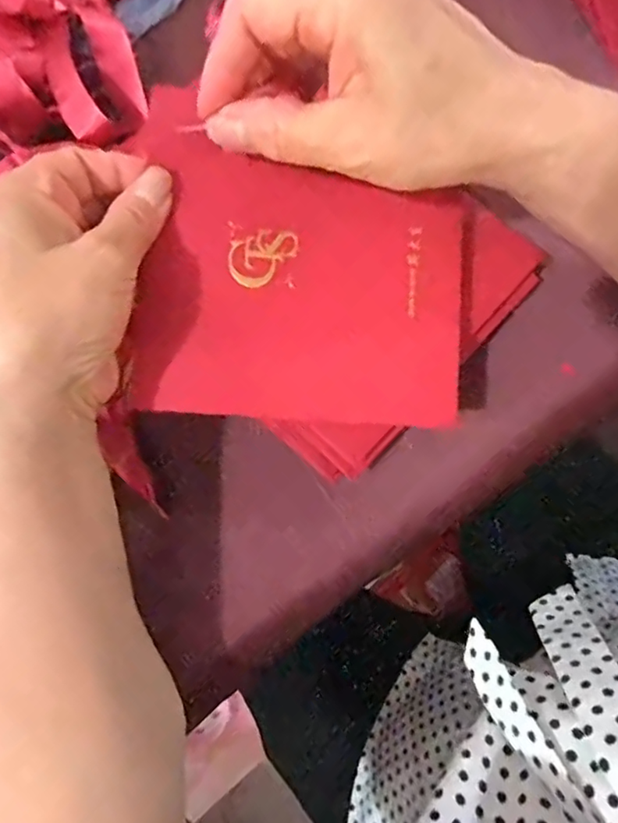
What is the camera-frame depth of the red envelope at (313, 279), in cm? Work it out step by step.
Edges: (140, 268), (461, 268)
Physical size parallel to the image plane ≈ 13.7 cm
Apparent size = 461 - 140 = 321 px
Focal length ≈ 540 px
Depth = focal length × physical size / apparent size = 540 × 13.7 / 321 = 23.0 cm
